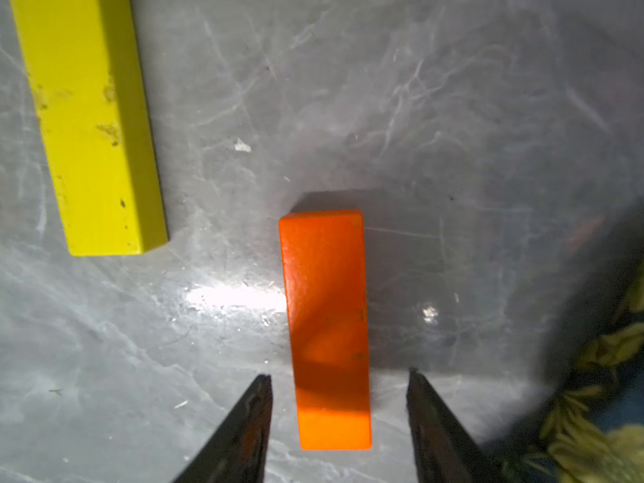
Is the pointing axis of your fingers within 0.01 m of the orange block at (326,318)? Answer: No.
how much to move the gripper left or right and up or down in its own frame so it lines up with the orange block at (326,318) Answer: 0.001 m left and 0.025 m up.
